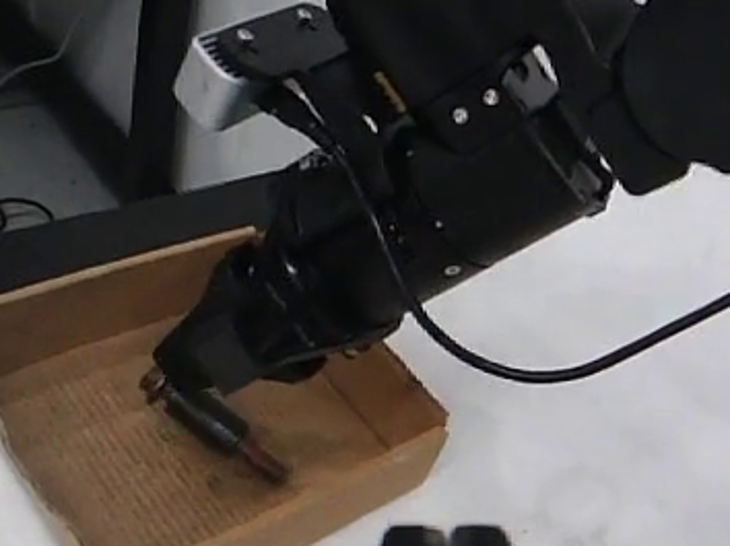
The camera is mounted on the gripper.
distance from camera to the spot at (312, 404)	48.9 cm
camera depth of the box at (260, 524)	38.6 cm
